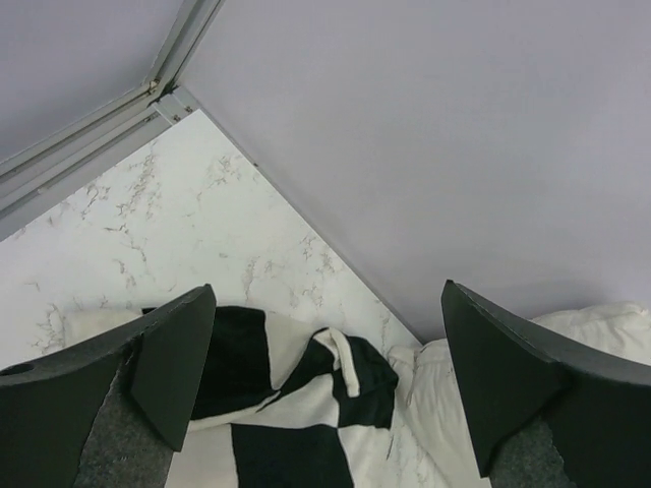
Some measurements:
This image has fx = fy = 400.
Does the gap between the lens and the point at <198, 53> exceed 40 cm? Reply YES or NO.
YES.

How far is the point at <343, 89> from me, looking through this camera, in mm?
521 mm.

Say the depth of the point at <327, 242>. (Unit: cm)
70.3 cm.

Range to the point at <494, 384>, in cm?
10.2 cm.

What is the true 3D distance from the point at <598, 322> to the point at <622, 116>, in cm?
26.4 cm.

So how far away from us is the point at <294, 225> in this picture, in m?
0.667 m.

